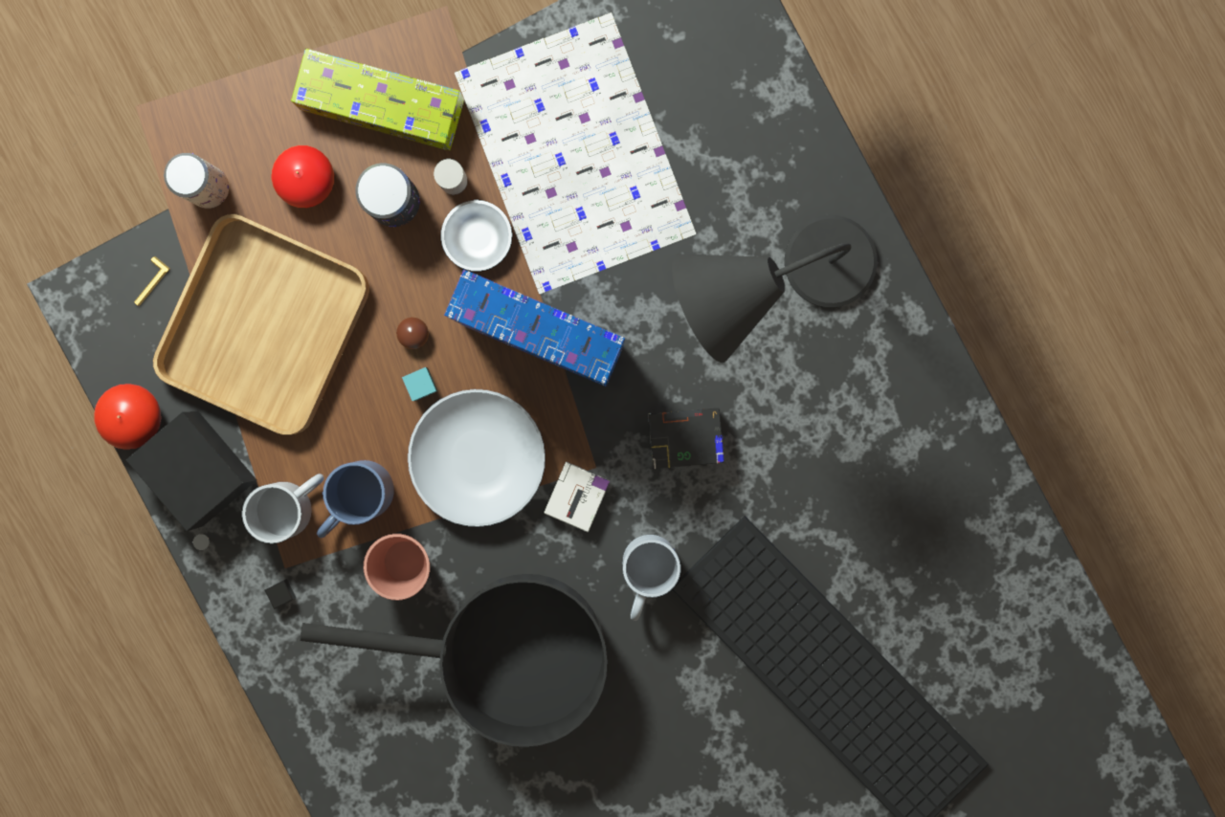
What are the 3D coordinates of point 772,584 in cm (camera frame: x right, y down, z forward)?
(20.0, 21.9, 244.7)

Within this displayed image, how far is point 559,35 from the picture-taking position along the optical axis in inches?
96.86

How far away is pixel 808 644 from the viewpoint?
8.020 feet

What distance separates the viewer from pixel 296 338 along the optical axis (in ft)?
8.064

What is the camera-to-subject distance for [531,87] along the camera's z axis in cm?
246.0

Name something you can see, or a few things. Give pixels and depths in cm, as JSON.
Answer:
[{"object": "hex key", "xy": [154, 280], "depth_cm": 245.4}, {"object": "can", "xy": [388, 194], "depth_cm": 233.9}]

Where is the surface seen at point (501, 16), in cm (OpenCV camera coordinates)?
(-17.6, -61.8, 310.1)

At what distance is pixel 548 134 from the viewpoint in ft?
8.072

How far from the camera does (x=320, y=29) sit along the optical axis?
10.174ft

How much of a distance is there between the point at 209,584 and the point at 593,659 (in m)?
0.491

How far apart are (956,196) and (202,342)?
1262mm

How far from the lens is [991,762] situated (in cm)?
246.2

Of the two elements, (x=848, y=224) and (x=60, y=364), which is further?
(x=60, y=364)

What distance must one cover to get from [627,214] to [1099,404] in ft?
3.327

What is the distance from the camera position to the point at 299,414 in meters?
2.458

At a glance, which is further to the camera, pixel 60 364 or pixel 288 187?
pixel 60 364

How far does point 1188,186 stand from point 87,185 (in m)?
1.736
